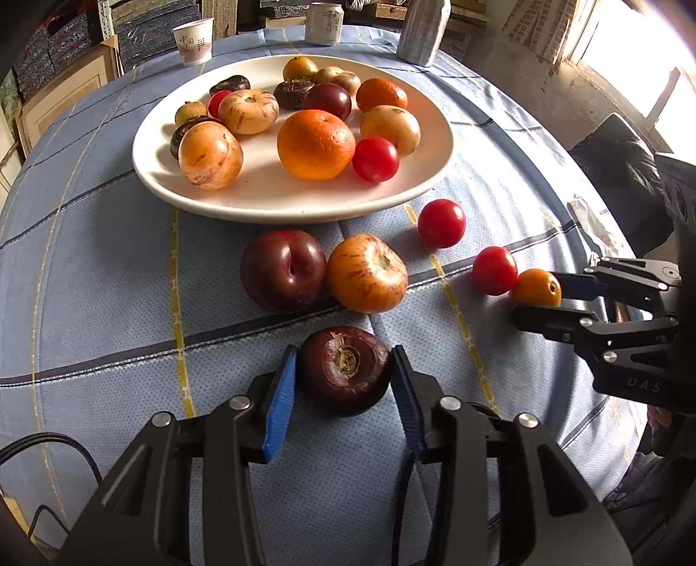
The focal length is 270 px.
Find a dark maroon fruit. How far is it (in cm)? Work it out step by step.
Pixel: (342, 362)
Edges: (343, 326), (343, 416)
Size in pixels = 416 - 326 = 90 px
Actual size: about 4.0 cm
Depth = focal length * actual size / size in pixels = 270 * 4.0 / 90 = 12.0 cm
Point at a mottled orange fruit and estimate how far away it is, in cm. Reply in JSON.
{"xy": [315, 142], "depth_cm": 12.9}
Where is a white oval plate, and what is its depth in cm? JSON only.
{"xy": [264, 195], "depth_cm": 15.4}
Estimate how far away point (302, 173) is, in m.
0.144
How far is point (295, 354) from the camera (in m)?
0.115
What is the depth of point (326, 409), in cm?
10.7
